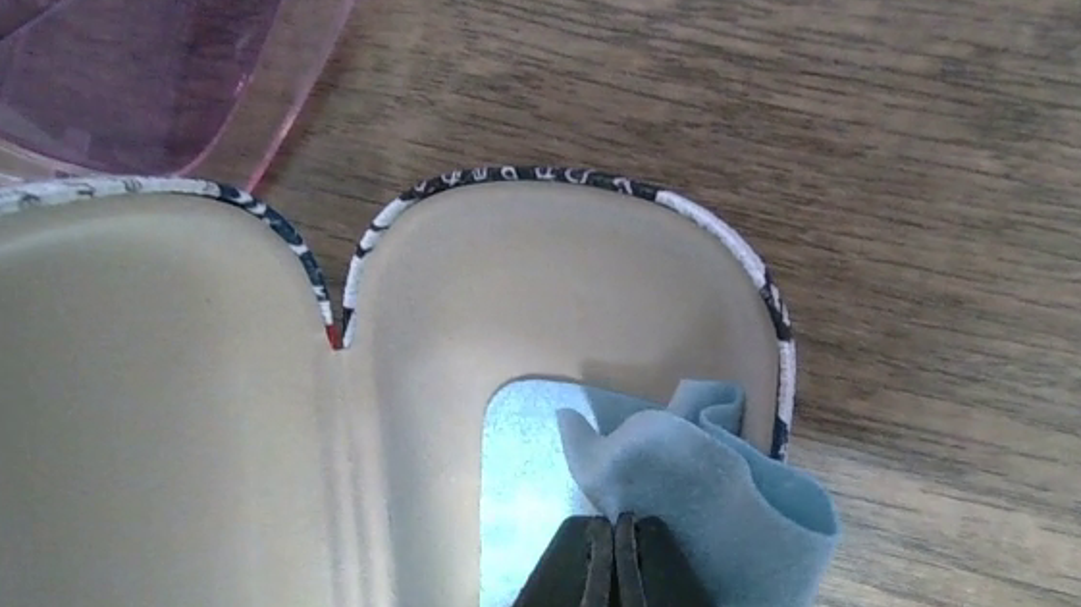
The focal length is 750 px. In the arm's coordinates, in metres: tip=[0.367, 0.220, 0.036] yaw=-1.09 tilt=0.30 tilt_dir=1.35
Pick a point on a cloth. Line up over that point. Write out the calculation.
Cloth: at (571, 449)
Going straight down, the gripper lands at: (644, 480)
Gap right in the picture ≈ -0.007 m
Gap up in the picture ≈ 0.010 m
Picture right, in the arm's axes = (cos(yaw), sin(yaw)) = (cos(-1.09), sin(-1.09)) = (0.462, -0.887)
Picture up, in the arm's axes = (-sin(yaw), cos(yaw)) = (0.887, 0.462)
Move = gap right · picture right + gap up · picture up = -0.007 · (0.462, -0.887) + 0.010 · (0.887, 0.462) = (0.006, 0.011) m
New position = tip + move = (0.367, 0.220) + (0.006, 0.011) = (0.373, 0.231) m
Length of the move = √(0.006² + 0.011²) = 0.013 m
Lined up already (within 0.02 m)? 0.013 < 0.02, so yes
